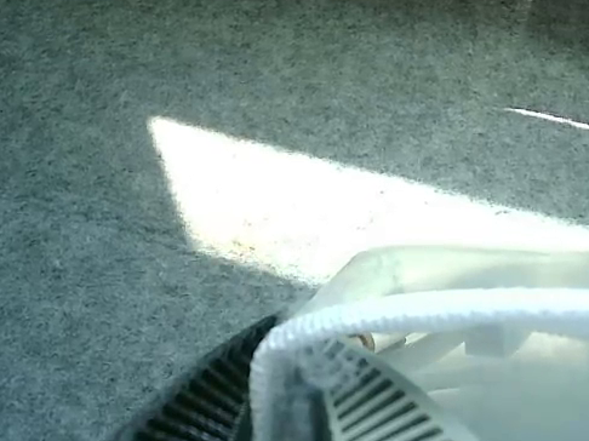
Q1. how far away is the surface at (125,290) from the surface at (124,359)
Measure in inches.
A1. Roughly 1.3 in.

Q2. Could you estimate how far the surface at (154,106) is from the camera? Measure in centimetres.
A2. Around 29.5 cm.

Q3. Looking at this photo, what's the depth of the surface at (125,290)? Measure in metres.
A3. I'd say 0.257 m.

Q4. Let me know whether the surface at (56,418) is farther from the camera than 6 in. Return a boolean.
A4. True

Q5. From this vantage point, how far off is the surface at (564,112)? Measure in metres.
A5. Roughly 0.294 m from the viewpoint.

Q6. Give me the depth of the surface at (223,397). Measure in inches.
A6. Depth: 4.1 in.

